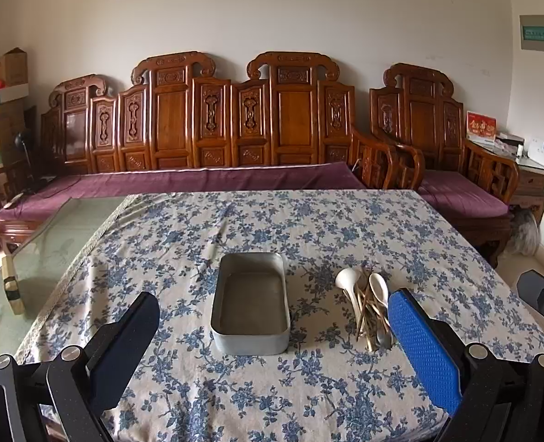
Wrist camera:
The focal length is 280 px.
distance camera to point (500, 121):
1.53 meters
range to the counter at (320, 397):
0.34 meters
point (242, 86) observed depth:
1.45 meters
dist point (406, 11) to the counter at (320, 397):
1.96 meters
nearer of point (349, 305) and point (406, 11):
Point (349, 305)
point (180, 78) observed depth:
1.41 meters
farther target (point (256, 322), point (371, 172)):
Point (371, 172)
